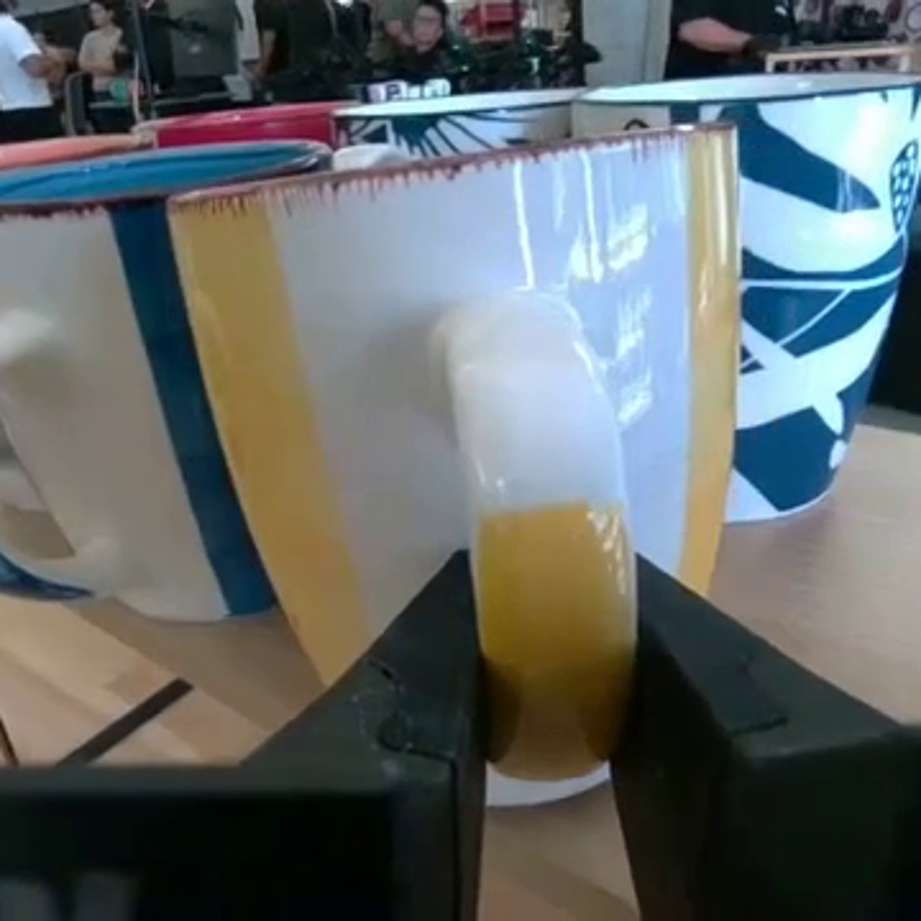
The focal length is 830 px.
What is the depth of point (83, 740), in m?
0.376
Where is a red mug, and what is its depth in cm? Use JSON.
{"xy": [244, 124], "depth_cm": 31.4}
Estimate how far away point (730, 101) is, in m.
0.171
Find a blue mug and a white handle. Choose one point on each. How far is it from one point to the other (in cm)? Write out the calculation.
Blue mug: pixel (835, 126), depth ≈ 17.1 cm
White handle: pixel (538, 433), depth ≈ 7.7 cm
Gap in the image plane ≈ 9.8 cm
Depth gap = 17.1 − 7.7 = 9.4 cm
Total distance = √(gap in the image plane² + depth gap²) = √(9.8² + 9.4²) = 13.6 cm
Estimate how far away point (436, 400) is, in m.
0.102
